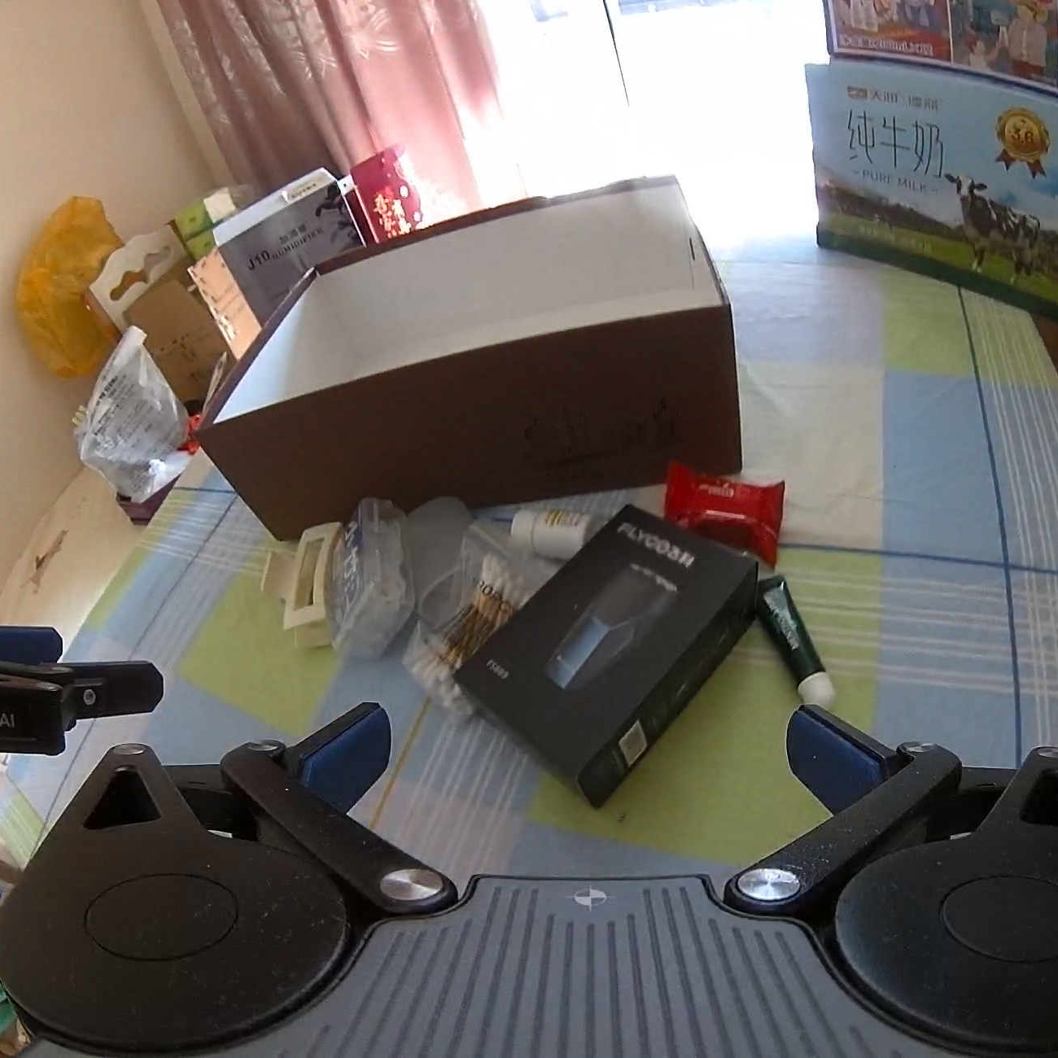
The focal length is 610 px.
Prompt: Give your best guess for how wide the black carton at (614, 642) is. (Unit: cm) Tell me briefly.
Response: About 8.6 centimeters across.

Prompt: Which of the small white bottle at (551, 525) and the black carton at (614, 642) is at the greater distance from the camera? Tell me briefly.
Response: the small white bottle

